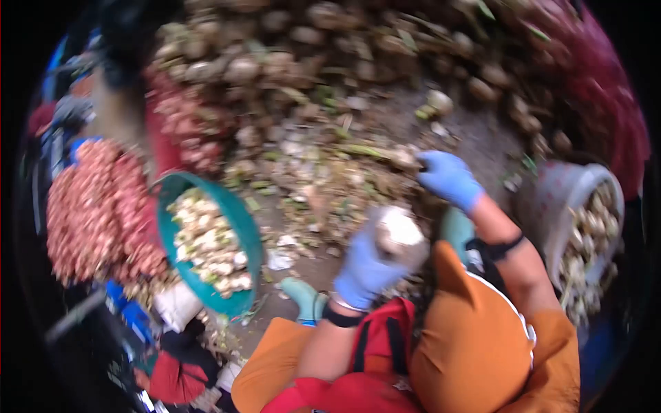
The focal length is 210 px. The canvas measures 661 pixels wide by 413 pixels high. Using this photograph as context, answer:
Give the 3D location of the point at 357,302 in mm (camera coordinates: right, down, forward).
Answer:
(29, 130, 273)

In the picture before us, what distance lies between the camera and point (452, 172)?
12.38 inches

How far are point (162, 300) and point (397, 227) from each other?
1.40 m

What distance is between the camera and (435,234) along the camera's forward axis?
0.47 metres

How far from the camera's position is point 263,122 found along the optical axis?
1.490 ft

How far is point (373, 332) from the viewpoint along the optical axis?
0.37 m

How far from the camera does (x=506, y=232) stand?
247mm

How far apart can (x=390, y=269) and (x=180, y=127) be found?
1.956 ft

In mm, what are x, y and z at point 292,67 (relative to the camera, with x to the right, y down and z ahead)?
(-82, -263, 324)

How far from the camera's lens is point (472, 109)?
1.242 feet

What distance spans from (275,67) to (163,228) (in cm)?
76.9

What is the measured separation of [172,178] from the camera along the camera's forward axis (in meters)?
0.70

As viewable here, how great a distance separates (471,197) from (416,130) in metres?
0.23

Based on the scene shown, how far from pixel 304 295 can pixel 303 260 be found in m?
0.12

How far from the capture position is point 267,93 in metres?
0.38

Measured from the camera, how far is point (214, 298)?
690 mm

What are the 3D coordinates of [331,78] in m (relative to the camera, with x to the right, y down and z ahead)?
(-0.012, -0.285, 0.398)

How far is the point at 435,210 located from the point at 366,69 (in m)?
0.35
